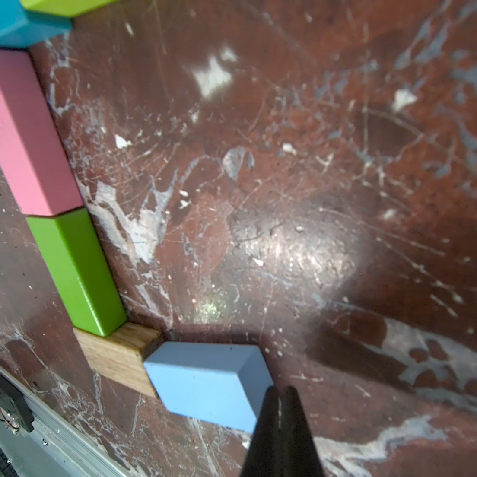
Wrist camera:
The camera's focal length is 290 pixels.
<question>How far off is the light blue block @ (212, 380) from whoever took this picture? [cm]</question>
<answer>Looks like 11.5 centimetres.</answer>
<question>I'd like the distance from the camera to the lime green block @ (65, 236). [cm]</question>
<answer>I'd say 13.1 centimetres.</answer>
